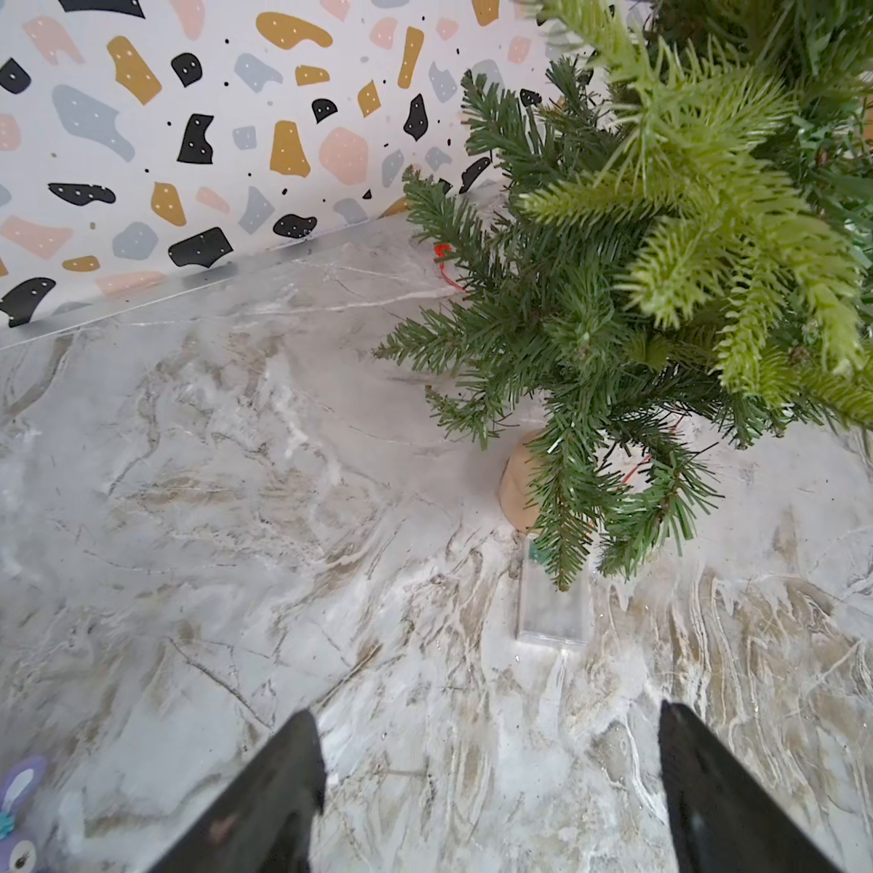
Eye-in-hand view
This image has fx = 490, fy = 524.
> wrist cam: the purple plush bunny above or below the jaws' center line, how far
[centimetres] Roughly is fine.
Approximately 19 cm down.
> Is the gripper currently to the right of the purple plush bunny, so that it must move left?
yep
> What distance along the pointing axis separates the jaws from the purple plush bunny (centimetres)? Roughly is fine.
About 8 cm along the axis.
